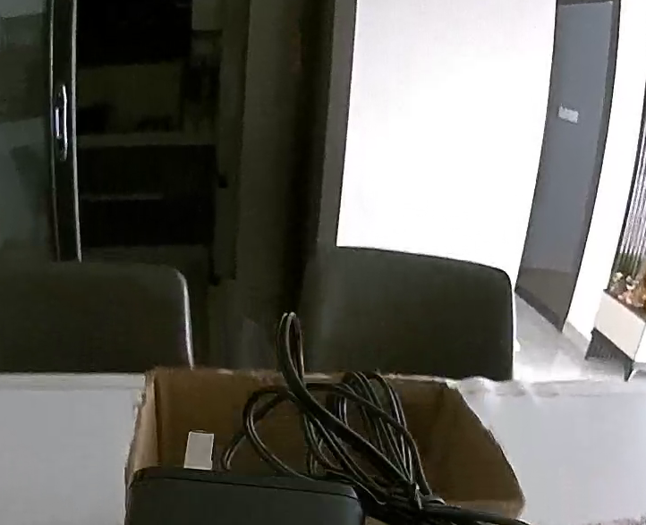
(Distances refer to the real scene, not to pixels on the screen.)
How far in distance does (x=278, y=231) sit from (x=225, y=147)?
31.0 centimetres

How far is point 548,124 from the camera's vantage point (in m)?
3.748

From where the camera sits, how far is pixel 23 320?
67.1 centimetres

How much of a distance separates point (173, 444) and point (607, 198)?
292.4 cm

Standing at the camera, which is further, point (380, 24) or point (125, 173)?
point (125, 173)

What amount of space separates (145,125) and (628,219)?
2.334 m

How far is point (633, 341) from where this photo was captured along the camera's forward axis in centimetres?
239.9

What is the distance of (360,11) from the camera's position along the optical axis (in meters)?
1.353

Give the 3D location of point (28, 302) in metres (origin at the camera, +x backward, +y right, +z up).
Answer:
(-0.676, -0.398, -0.039)

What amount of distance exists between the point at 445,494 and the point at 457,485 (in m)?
0.023

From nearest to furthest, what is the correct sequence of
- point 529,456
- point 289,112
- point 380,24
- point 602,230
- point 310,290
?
point 529,456 < point 310,290 < point 380,24 < point 289,112 < point 602,230

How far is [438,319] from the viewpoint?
2.993 feet

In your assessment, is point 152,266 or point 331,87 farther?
point 331,87

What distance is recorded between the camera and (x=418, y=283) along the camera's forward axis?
3.014ft

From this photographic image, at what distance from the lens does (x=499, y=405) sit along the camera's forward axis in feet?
2.281

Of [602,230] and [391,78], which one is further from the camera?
[602,230]

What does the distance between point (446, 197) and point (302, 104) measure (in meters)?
0.489

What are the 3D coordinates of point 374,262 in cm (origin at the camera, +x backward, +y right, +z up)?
(-91.4, 8.5, 0.2)

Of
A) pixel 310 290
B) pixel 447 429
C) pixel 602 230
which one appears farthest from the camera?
pixel 602 230

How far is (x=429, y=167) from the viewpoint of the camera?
152.8 centimetres

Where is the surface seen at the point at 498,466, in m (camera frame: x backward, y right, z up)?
(-0.328, 0.118, -0.125)

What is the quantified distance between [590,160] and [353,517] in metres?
3.806

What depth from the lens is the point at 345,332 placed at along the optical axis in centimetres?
89.0
